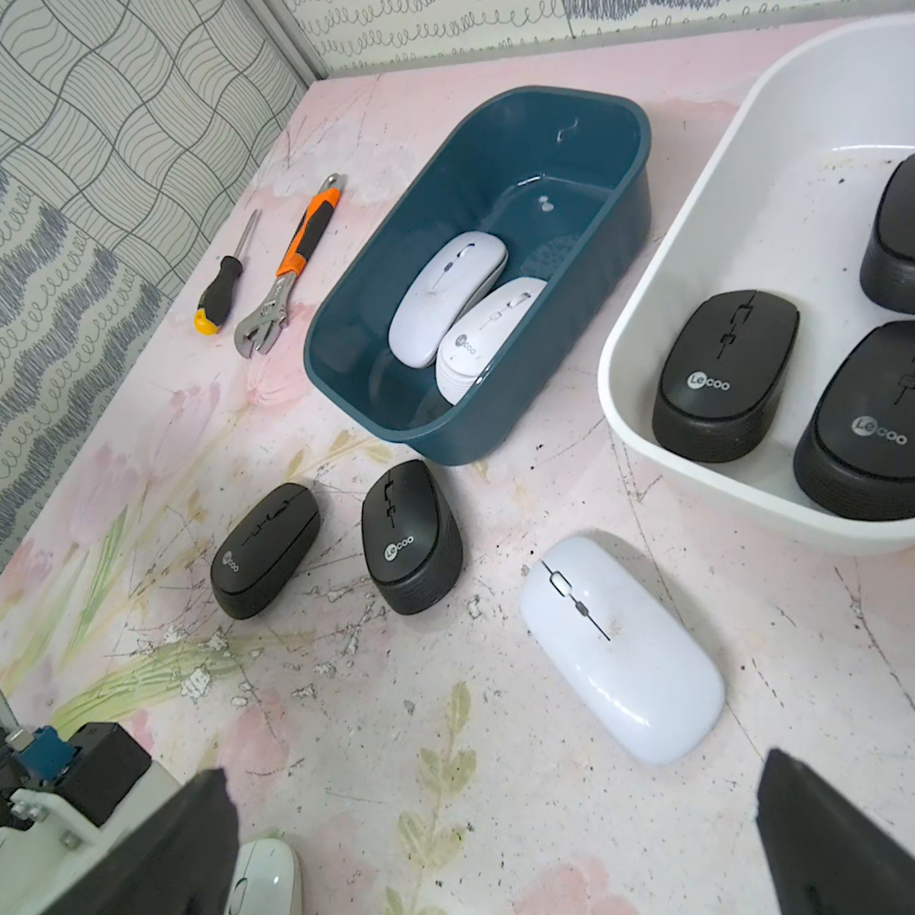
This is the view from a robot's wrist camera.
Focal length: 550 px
Alignment to the blue box at (535, 174), two components please: lateral and vertical. Use a full sentence. Answer: Lining up the fingers on the blue box at (535, 174) means moving them 1 inch right and 4 inches up.
Along the approach axis only, how far from the fingertips to the white mouse at (640, 670)? Use a full sentence. Answer: Depth-wise, along the approach, the white mouse at (640, 670) lies in front of the fingers by 5 inches.
Would you say the white mouse at (640, 670) is left or right of the gripper? Use a full sentence. Answer: To center on the white mouse at (640, 670), the arm must translate right.
Measured only along the gripper's pointing direction, how far away from the fingertips is the blue box at (535, 174)? Use a full sentence. Answer: For the fingertips to be even with the blue box at (535, 174), the arm must advance 17 inches.
